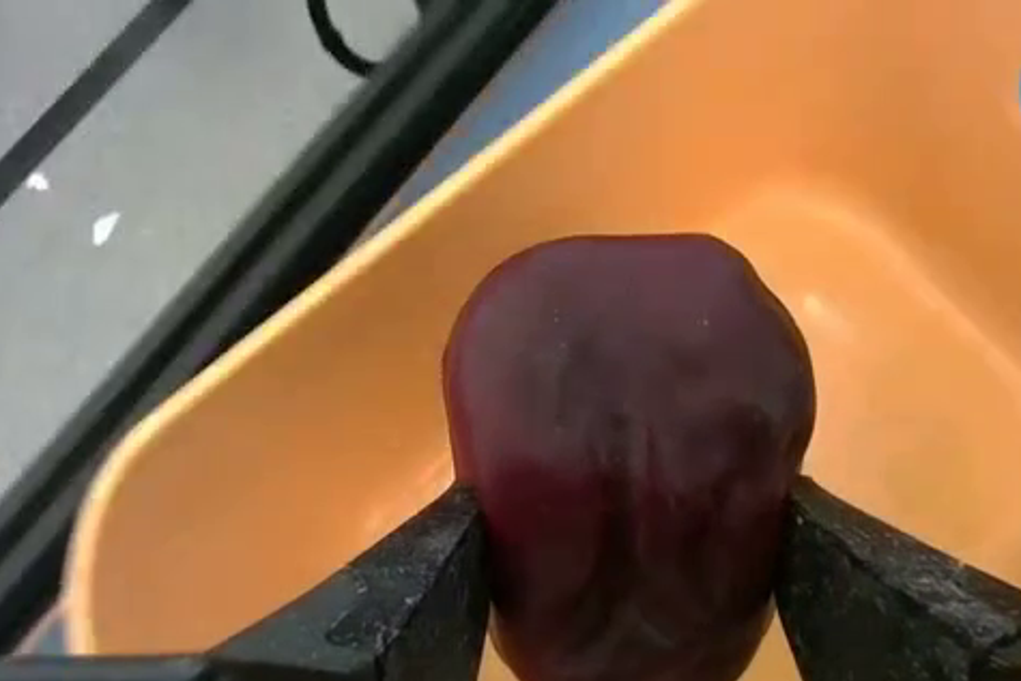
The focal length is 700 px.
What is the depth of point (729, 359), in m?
0.087
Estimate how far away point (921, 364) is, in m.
0.174
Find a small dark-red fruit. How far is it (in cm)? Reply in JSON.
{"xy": [626, 460], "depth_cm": 8.4}
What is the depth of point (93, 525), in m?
0.105
